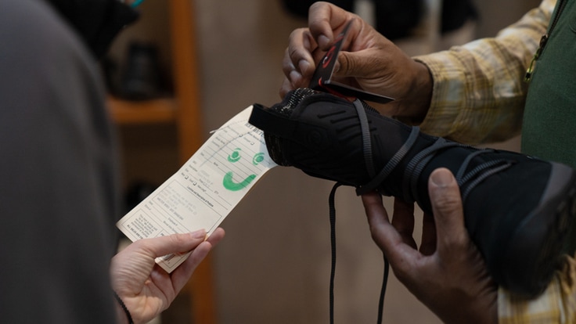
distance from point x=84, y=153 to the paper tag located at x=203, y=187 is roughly 11 inches
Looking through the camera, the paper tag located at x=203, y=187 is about 31 inches away.
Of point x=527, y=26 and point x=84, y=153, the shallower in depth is point x=84, y=153.
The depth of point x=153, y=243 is 30 inches.
